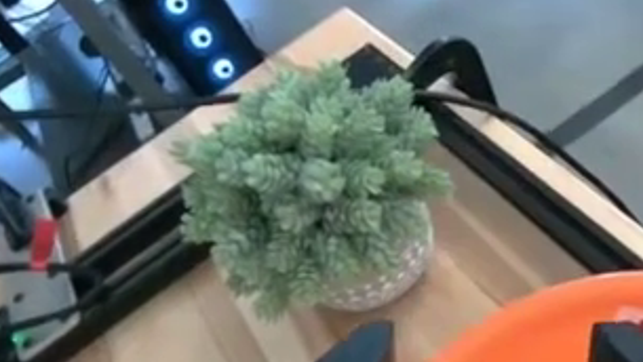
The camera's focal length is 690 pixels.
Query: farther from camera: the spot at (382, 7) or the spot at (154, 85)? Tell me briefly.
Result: The spot at (382, 7), I'd say.
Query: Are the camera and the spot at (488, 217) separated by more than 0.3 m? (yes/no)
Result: yes
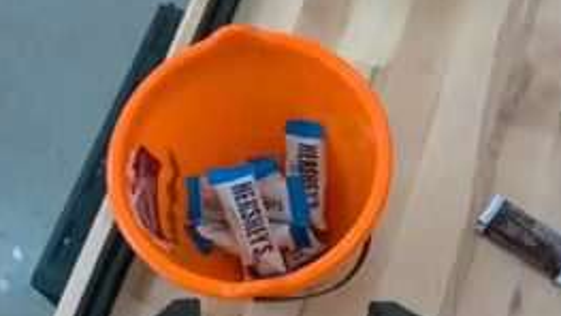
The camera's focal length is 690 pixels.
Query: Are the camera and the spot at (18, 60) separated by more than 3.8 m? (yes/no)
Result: no
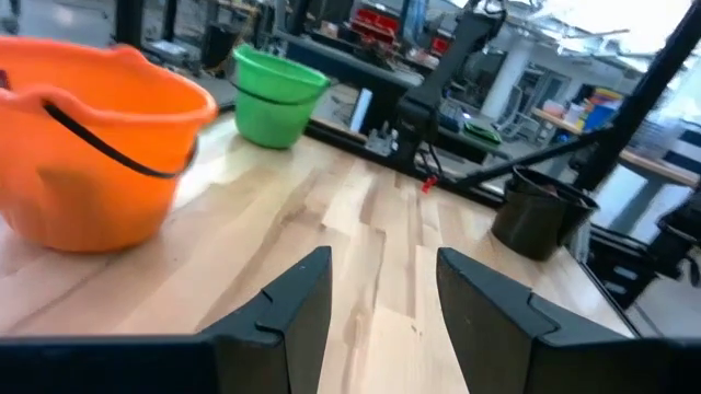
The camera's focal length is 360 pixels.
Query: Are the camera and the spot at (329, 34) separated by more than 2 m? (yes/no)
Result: no
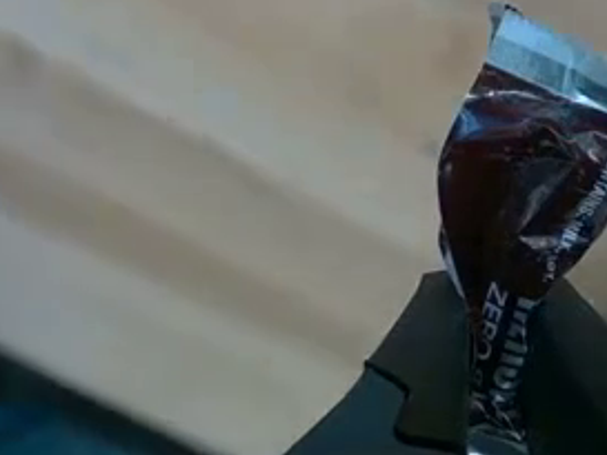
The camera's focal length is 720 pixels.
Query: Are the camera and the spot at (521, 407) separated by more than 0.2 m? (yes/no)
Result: no
